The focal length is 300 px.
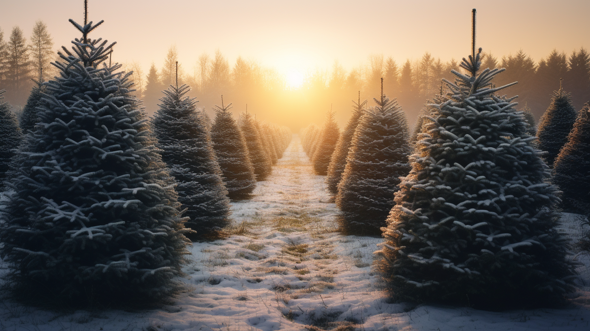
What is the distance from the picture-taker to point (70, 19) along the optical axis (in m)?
4.46

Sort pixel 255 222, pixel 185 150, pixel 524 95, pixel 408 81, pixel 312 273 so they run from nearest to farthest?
pixel 312 273 < pixel 185 150 < pixel 255 222 < pixel 524 95 < pixel 408 81

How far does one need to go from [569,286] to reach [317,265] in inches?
161

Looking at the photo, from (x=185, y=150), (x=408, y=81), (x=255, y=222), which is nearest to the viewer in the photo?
(x=185, y=150)

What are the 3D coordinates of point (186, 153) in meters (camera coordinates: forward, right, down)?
(7.90, -2.90, -0.32)

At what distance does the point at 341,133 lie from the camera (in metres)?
15.5

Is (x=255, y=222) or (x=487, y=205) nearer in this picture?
(x=487, y=205)

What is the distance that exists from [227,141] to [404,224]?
33.5 ft

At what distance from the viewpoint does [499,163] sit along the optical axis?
4.22 metres

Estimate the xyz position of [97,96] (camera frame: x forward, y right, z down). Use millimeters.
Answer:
(4488, -2996, -1046)

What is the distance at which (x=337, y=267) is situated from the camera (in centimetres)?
623

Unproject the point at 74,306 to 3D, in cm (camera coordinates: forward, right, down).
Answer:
(380, -282, 180)

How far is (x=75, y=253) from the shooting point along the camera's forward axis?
3775 mm

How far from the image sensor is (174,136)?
8.02 metres

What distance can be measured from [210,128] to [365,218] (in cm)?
883

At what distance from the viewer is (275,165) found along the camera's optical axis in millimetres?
27891

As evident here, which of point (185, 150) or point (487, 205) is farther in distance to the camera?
point (185, 150)

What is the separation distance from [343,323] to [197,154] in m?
5.86

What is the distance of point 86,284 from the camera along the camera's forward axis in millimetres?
3781

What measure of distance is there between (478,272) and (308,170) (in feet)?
66.0

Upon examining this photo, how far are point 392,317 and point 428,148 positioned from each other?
2.47 meters

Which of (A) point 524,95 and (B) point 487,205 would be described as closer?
(B) point 487,205

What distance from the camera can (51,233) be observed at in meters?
3.79
